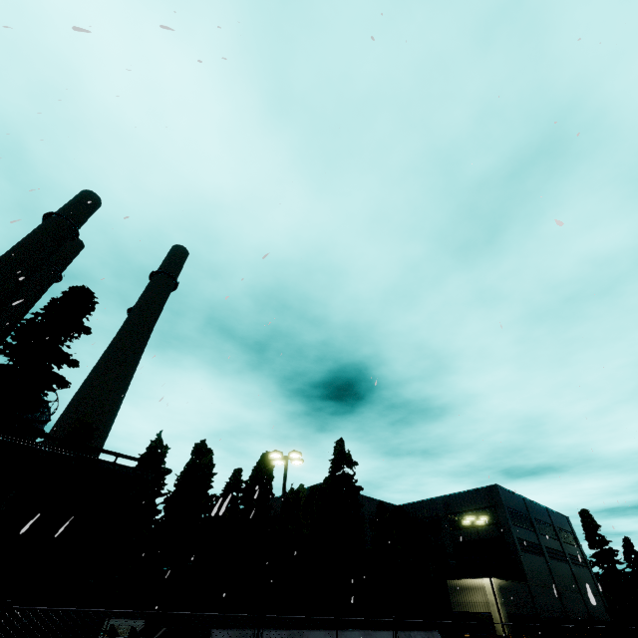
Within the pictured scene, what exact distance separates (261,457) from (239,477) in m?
13.8

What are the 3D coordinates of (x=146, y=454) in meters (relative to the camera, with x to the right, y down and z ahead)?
(-21.08, 16.46, 38.88)

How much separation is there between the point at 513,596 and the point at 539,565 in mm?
10065

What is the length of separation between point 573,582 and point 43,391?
208 feet

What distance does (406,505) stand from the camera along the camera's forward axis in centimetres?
4944

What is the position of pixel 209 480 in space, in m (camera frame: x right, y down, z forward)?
(-12.51, 18.57, 36.56)

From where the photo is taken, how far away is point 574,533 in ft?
168

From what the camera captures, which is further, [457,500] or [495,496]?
[457,500]

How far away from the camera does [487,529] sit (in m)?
39.9

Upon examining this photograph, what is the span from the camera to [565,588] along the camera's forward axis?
4022cm

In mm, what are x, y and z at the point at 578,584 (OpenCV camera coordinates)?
(34827, 35629, 42781)

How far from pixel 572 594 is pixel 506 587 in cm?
1799

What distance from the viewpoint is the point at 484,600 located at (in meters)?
30.6

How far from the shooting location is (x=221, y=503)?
4344 centimetres

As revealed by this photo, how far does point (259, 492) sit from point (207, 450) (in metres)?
8.32

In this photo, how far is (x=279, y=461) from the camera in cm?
2180

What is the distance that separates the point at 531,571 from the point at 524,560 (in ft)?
4.27

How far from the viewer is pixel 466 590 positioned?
32.1m

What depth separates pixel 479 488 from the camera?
42.8m
